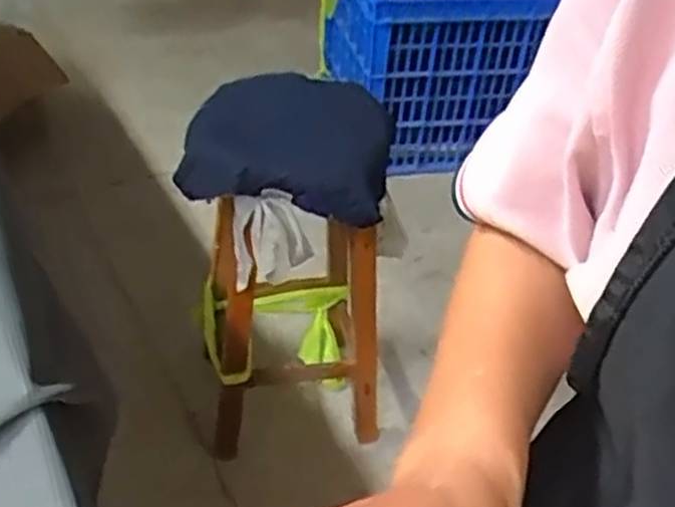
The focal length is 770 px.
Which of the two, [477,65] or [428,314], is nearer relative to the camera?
[428,314]

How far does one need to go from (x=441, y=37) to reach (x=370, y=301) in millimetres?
814

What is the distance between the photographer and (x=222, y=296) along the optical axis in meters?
1.39

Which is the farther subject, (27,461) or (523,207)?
(27,461)

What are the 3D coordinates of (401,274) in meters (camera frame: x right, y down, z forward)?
(0.144, 0.048, 1.743)

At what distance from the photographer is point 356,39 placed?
71.13 inches

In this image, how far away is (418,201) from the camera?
6.223 ft

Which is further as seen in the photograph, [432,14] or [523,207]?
[432,14]

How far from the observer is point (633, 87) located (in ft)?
0.89

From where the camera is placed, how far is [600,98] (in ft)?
0.90

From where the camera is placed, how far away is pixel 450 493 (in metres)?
0.24

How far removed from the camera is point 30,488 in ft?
1.33

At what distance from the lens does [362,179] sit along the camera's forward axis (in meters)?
1.03

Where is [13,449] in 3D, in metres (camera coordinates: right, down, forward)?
(-0.177, 0.107, 0.414)

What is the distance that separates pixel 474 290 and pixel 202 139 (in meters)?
0.71

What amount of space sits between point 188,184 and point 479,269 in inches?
27.45

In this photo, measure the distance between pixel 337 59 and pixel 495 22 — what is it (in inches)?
15.87

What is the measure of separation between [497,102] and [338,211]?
1.08m

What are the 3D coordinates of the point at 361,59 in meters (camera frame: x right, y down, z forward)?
(0.054, -0.441, 1.762)

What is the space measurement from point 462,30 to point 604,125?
1.57 meters

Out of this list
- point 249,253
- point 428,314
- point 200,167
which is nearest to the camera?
point 200,167

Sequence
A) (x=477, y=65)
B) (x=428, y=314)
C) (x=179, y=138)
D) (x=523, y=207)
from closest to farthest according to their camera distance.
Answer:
1. (x=523, y=207)
2. (x=428, y=314)
3. (x=477, y=65)
4. (x=179, y=138)

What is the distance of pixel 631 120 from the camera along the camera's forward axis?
27.6 cm
